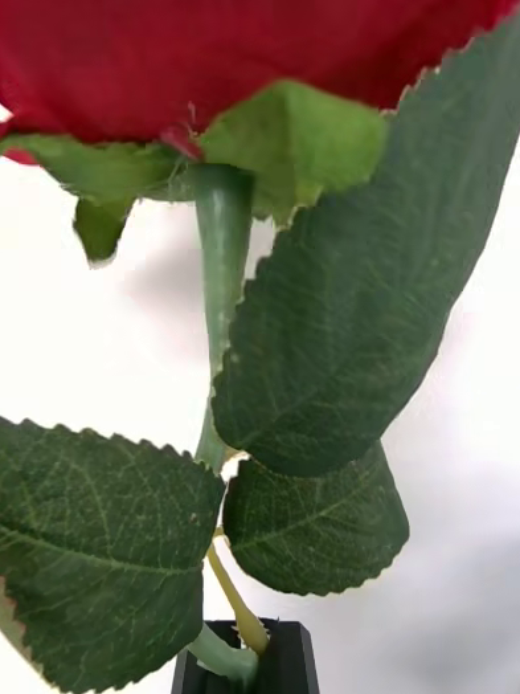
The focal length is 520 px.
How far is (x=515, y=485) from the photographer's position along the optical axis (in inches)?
6.52

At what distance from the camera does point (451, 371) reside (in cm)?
16.1

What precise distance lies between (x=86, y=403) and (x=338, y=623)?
0.108 meters

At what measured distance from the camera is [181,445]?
15.6 cm

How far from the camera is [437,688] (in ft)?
0.557

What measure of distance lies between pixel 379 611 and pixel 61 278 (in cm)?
14.5

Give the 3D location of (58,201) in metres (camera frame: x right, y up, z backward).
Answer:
(-0.057, 0.041, -0.148)

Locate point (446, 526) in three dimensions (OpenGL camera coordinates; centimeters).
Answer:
(6.0, -5.8, -16.5)

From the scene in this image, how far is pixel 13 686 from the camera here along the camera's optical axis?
159mm

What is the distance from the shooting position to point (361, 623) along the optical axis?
166mm

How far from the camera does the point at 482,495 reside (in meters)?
0.165

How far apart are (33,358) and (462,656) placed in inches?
6.68

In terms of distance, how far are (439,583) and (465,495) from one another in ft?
0.101

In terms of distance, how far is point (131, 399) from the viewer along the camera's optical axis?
154mm

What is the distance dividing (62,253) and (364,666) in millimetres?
163

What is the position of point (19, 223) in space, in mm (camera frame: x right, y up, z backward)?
(-68, 35, -147)

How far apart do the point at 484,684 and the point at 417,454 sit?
0.284ft

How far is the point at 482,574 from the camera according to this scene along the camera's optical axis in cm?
16.7
